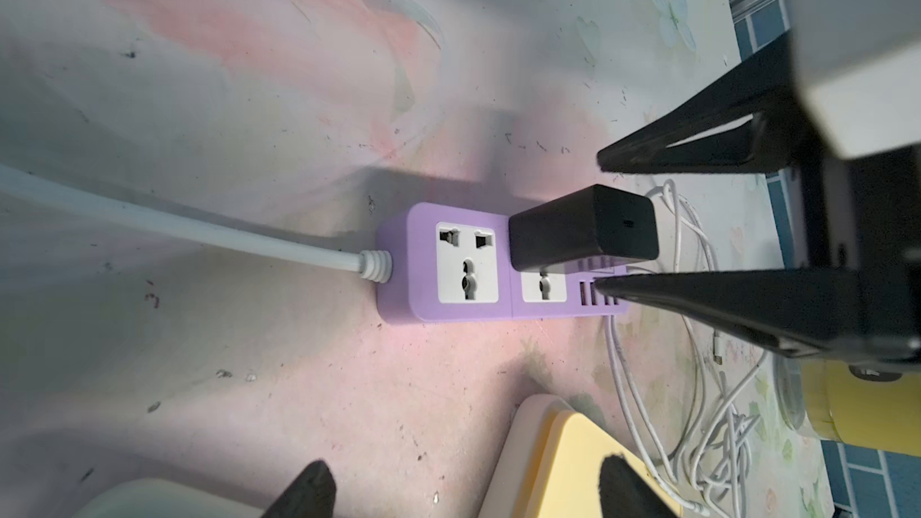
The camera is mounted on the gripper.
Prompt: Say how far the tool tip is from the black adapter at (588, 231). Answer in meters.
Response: Roughly 0.094 meters

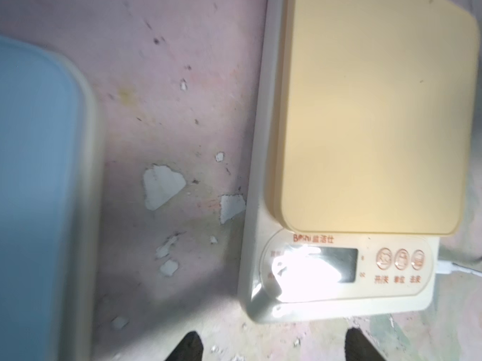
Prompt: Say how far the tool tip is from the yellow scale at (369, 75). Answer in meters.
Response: Roughly 0.116 meters

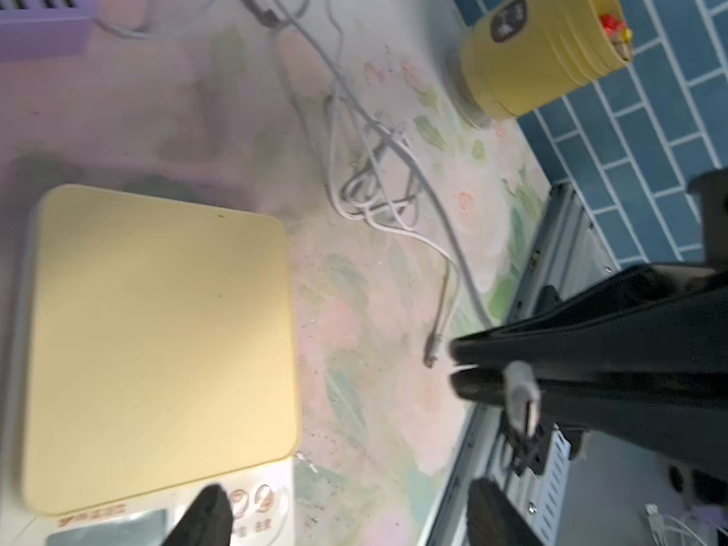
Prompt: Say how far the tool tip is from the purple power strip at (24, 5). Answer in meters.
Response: Roughly 0.235 meters

